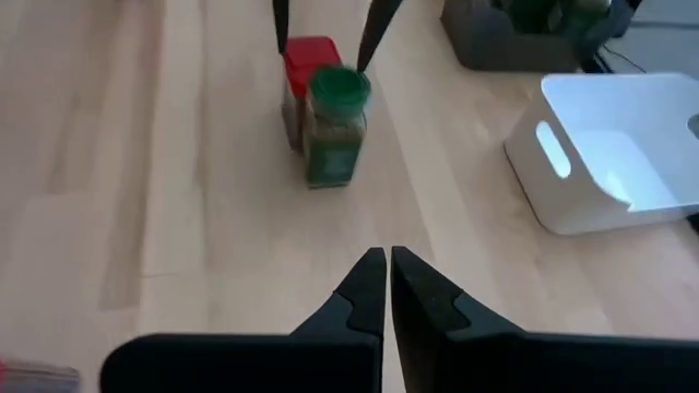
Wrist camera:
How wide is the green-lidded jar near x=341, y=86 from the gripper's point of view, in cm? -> Maybe 4.6 cm.
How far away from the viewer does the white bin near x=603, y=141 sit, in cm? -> Roughly 41.7 cm.
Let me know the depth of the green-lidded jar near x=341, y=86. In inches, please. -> Close to 9.7 in.
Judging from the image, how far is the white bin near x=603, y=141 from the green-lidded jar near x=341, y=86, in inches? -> That's roughly 13.8 in.
